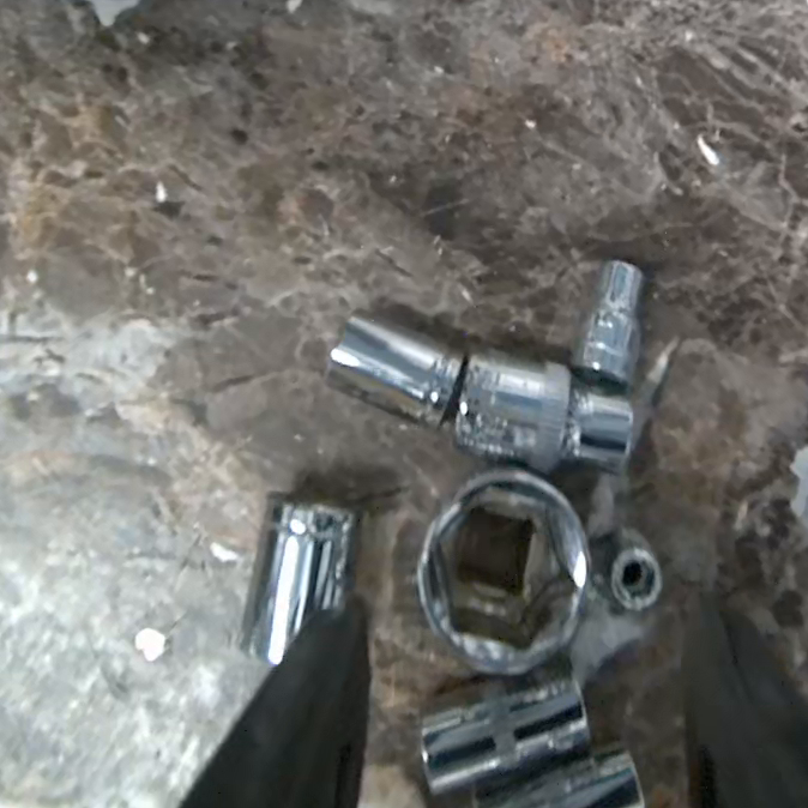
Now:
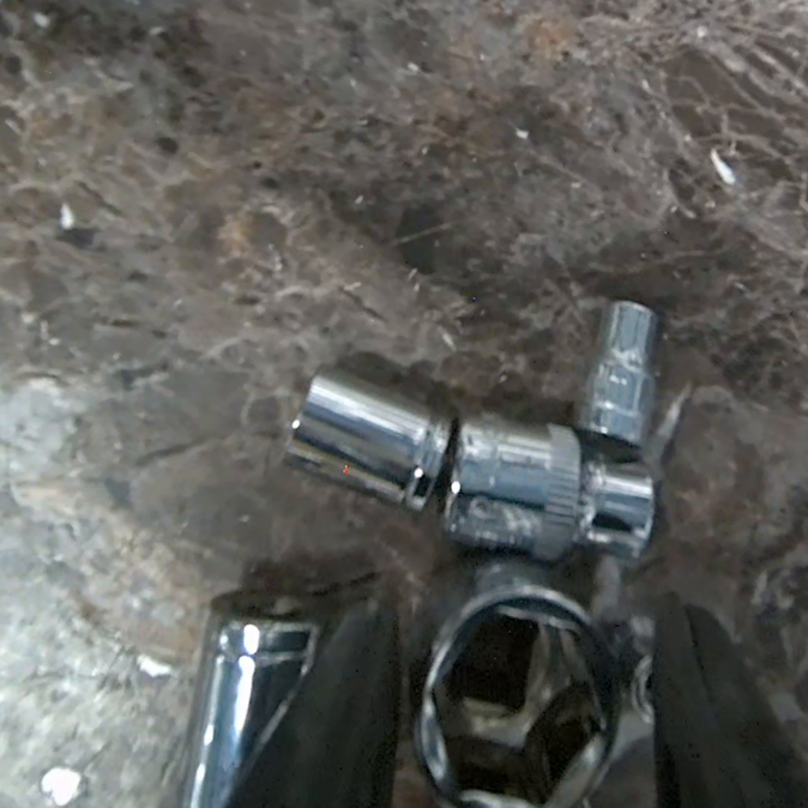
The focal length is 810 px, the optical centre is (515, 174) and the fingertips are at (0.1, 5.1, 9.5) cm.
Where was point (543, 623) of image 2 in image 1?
[535, 514]
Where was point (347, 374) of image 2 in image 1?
[379, 318]
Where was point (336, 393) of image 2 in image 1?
[366, 330]
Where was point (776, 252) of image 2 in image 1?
[756, 224]
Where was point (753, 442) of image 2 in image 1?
[735, 389]
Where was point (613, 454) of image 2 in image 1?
[599, 387]
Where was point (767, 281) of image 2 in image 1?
[748, 249]
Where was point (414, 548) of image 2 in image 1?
[436, 467]
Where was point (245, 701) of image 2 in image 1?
[293, 568]
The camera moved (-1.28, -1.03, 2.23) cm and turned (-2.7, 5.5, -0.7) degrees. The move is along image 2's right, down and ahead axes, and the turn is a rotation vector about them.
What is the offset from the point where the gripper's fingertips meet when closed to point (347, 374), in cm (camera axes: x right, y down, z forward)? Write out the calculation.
In image 1: (379, 318)
Lens distortion: small
With the camera's turn undone = (379, 318) rotated by (2.7, -5.5, 0.7) degrees = (297, 279)
Parallax in y = 279 - 374 = -95 px
Pixels from centre = 279 - 174 = 105 px
Depth = (focal length * move down - pixels from centre * move ahead) / parallax = (810 * (-1.03) - 105 * 2.23) / (-95) = (-834.3 - 234.15) / (-95) = -1068.45 / (-95) = 11.2 cm
Right of the camera ~ -2.4 cm
Down from the camera ~ 2.6 cm
Offset = (right, down, depth) - fingertips = (-2.4, 2.6, 11.2) - (0.1, 5.1, 9.5) = (-2.5, -2.5, 1.7) cm
Between the fingers? no
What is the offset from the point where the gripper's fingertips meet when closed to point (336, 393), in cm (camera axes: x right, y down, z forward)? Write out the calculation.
In image 1: (366, 330)
Lens distortion: small
With the camera's turn undone = (366, 330) rotated by (2.7, -5.5, 0.7) degrees = (284, 291)
Parallax in y = 291 - 393 = -102 px
Pixels from centre = 291 - 174 = 117 px
Depth = (focal length * move down - pixels from centre * move ahead) / parallax = (810 * (-1.03) - 117 * 2.23) / (-102) = (-834.3 - 260.91) / (-102) = -1095.21 / (-102) = 10.7 cm
Right of the camera ~ -2.4 cm
Down from the camera ~ 2.7 cm
Offset = (right, down, depth) - fingertips = (-2.4, 2.7, 10.7) - (0.1, 5.1, 9.5) = (-2.5, -2.4, 1.2) cm
Between the fingers? no
